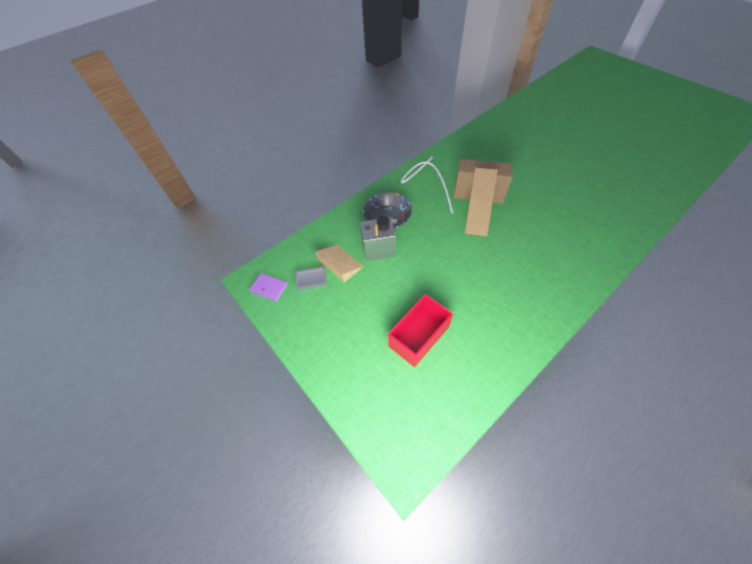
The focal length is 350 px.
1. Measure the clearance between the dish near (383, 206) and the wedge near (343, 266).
3.7 inches.
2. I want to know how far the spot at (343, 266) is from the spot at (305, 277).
3.7 inches.
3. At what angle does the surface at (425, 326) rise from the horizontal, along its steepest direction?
0°.
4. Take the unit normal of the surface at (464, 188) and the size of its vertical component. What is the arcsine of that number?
0°.
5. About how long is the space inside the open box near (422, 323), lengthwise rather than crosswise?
4.4 inches.
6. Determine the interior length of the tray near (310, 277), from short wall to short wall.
2.5 inches.
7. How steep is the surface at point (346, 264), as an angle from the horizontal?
27°.
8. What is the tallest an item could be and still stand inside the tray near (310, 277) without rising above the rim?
0.3 inches.
